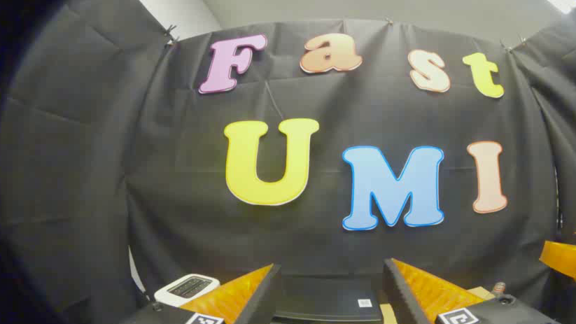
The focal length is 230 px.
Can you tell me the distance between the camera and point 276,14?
6.907 feet

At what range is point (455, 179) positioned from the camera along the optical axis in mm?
624

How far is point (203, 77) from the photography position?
90.7 cm

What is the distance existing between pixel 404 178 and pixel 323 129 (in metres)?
0.341

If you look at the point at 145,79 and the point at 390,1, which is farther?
the point at 390,1

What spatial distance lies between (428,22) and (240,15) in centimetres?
221.3

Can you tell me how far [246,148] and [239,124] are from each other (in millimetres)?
105

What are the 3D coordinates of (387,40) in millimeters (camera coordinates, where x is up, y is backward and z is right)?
(597, -751, 394)

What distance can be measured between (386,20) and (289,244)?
1.163m

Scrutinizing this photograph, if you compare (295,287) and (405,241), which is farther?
(405,241)

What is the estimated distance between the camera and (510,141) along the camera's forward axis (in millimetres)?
580

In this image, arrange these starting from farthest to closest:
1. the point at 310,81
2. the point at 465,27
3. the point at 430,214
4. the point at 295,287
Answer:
the point at 465,27
the point at 310,81
the point at 430,214
the point at 295,287

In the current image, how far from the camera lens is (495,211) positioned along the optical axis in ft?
1.839

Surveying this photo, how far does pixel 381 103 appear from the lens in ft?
2.384

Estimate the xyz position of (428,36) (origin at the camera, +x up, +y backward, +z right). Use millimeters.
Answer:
(669, -721, 607)

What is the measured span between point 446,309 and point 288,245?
0.708m

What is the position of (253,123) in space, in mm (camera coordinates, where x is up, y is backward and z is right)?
(159, -804, -131)

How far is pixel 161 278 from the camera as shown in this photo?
806mm

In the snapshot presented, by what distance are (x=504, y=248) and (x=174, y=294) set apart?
1226 mm

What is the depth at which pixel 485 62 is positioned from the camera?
2.131 ft

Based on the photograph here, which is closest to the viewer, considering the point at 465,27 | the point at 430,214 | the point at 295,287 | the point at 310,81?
the point at 295,287

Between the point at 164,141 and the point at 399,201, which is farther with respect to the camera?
the point at 164,141

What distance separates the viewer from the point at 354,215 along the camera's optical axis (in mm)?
693
